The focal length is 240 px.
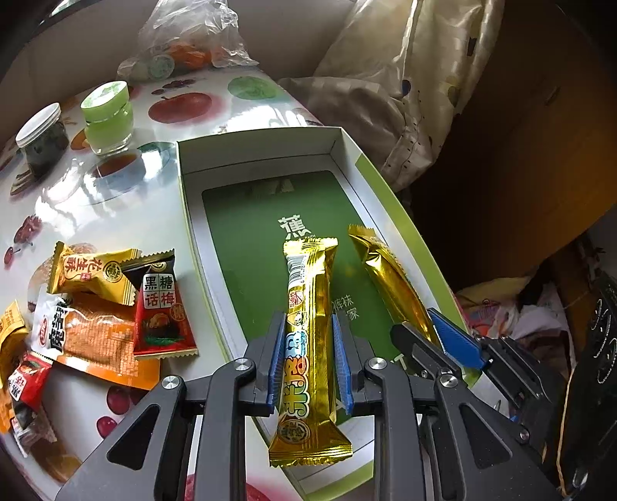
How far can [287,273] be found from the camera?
0.514 ft

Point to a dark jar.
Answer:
(42, 139)

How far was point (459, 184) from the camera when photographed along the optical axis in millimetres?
670

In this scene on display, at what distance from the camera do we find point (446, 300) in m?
0.149

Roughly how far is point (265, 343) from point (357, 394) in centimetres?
4.3

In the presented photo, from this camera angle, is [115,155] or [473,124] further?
[473,124]

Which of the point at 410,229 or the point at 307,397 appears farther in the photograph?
the point at 410,229

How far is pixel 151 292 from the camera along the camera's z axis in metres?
0.109

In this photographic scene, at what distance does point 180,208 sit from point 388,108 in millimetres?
495

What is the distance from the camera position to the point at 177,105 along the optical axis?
0.216m

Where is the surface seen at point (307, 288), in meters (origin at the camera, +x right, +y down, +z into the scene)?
(0.000, 0.016, 0.123)

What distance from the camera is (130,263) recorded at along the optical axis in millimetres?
109

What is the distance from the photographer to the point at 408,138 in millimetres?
464

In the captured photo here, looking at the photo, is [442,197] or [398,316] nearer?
[398,316]

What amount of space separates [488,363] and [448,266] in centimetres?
84.0

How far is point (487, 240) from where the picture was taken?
65.3 centimetres

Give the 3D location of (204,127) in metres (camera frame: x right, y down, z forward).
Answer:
(-0.107, -0.138, 0.205)

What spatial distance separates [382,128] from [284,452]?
57.6 cm

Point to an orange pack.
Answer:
(96, 335)

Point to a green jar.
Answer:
(107, 116)

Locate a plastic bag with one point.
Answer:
[188,39]
